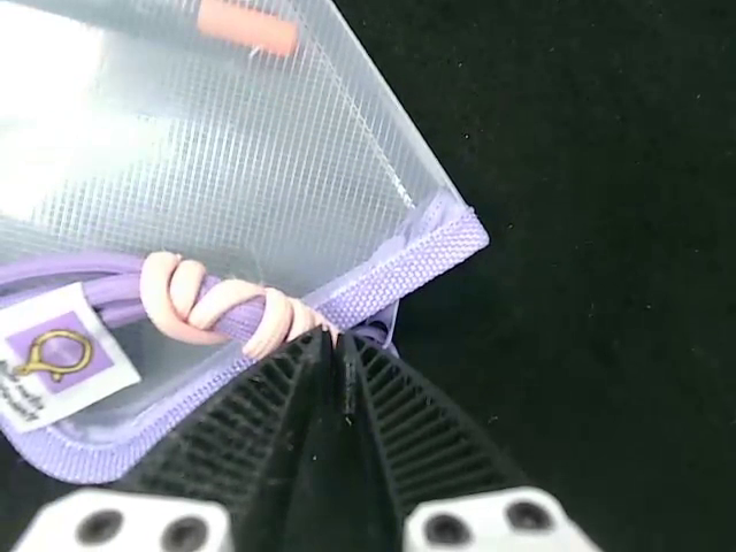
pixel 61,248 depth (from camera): 0.151 meters.
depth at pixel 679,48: 0.181 meters.
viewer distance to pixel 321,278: 0.162 meters.
